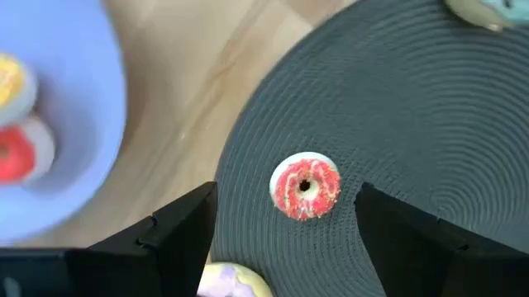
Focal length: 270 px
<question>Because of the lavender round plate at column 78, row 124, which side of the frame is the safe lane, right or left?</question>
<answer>right</answer>
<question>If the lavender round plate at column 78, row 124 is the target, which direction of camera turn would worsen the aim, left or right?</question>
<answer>right</answer>
